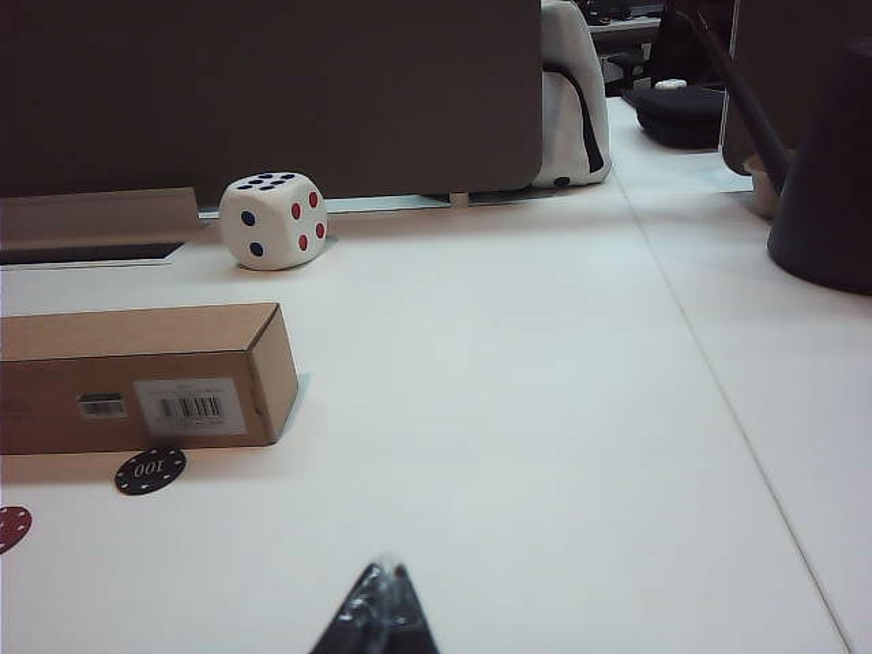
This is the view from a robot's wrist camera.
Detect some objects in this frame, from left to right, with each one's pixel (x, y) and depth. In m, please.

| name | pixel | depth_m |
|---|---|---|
| red poker chip | [15, 522] | 0.334 |
| black poker chip | [151, 470] | 0.363 |
| brown cardboard box | [217, 375] | 0.356 |
| large white die | [278, 220] | 0.603 |
| black monitor | [376, 97] | 0.700 |
| white backpack | [575, 132] | 0.737 |
| black bag | [687, 116] | 0.915 |
| black watering can | [820, 233] | 0.494 |

